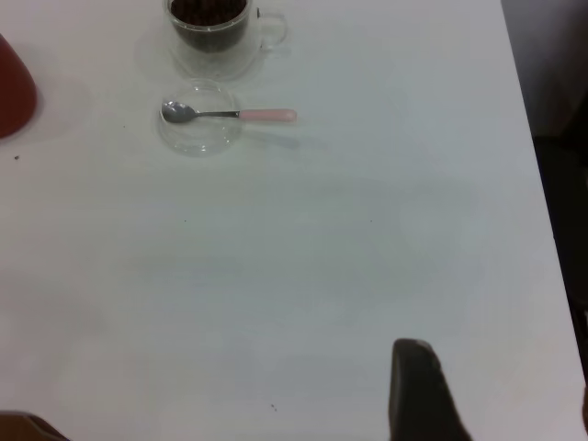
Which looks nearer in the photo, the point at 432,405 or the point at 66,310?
the point at 432,405

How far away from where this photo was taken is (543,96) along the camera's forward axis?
104.0cm

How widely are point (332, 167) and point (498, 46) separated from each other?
0.241 metres

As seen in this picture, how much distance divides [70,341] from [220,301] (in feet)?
0.410

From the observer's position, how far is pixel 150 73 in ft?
1.923

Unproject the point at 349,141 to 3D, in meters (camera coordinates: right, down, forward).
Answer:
(0.060, -0.084, 0.552)

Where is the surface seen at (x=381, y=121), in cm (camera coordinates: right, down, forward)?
(9.3, -10.4, 56.2)

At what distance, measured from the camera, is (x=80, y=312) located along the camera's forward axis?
47.0 centimetres

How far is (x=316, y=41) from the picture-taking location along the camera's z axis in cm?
61.0

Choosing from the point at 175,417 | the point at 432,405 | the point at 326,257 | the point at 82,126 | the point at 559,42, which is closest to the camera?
the point at 432,405

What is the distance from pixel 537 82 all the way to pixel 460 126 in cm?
55.7

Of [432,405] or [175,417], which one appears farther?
[175,417]

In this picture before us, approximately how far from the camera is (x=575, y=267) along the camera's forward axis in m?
0.754

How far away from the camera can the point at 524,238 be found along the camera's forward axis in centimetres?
50.5

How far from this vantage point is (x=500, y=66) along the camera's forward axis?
1.955ft

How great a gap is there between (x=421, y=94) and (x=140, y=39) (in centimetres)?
30.5

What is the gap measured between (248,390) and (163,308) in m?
0.099

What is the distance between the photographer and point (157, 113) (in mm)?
563

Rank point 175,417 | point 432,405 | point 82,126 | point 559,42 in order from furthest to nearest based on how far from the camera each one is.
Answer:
point 559,42
point 82,126
point 175,417
point 432,405

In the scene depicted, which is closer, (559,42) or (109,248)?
(109,248)

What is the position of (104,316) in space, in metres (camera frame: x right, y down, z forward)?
(-0.154, 0.076, 0.469)

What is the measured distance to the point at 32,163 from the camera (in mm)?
535

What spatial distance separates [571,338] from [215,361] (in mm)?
292
